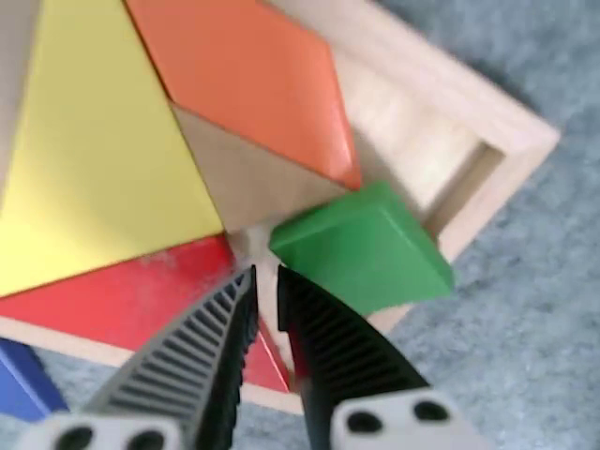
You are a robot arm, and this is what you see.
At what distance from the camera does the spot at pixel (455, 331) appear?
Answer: approximately 140 mm
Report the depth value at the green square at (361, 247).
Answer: approximately 100 mm
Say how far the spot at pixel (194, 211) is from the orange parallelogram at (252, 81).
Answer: approximately 35 mm
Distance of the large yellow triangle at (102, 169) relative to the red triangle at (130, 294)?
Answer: approximately 39 mm
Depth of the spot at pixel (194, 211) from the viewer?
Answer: approximately 104 mm
